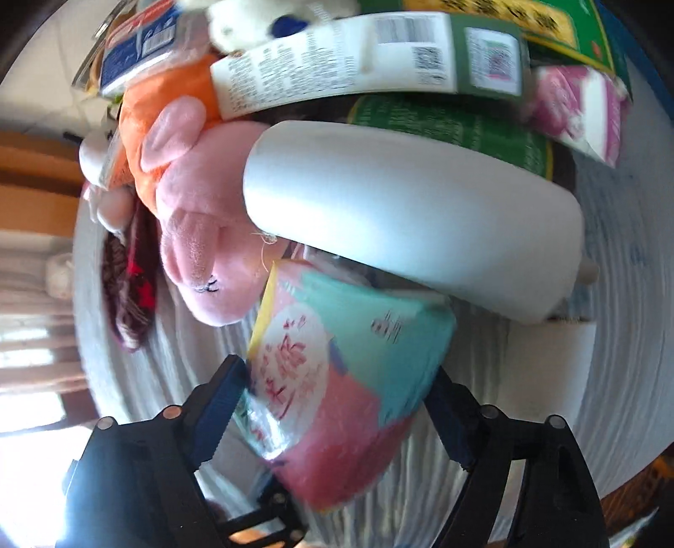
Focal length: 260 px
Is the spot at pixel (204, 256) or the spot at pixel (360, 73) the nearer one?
The spot at pixel (360, 73)
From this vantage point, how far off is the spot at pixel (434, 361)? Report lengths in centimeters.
7.7 centimeters
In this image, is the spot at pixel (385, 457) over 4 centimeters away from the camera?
Yes
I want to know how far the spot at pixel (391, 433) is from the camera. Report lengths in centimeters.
7.4 centimeters
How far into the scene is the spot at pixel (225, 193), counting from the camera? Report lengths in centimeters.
8.8 centimeters
